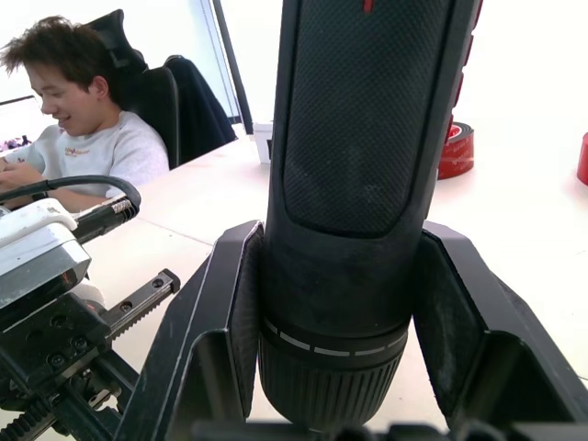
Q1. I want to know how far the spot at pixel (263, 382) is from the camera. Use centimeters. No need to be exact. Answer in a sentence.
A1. From the lens, the spot at pixel (263, 382) is about 10 centimeters away.

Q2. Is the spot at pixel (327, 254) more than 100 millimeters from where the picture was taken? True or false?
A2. false

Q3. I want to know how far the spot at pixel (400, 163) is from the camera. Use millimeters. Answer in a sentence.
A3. The distance from the camera to the spot at pixel (400, 163) is 65 millimeters.

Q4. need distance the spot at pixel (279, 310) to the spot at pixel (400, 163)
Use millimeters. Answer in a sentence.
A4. The distance of the spot at pixel (279, 310) from the spot at pixel (400, 163) is about 40 millimeters.

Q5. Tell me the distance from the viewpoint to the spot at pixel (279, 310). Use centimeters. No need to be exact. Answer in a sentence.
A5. From the lens, the spot at pixel (279, 310) is about 8 centimeters away.

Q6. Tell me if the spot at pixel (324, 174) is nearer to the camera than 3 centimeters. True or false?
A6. false

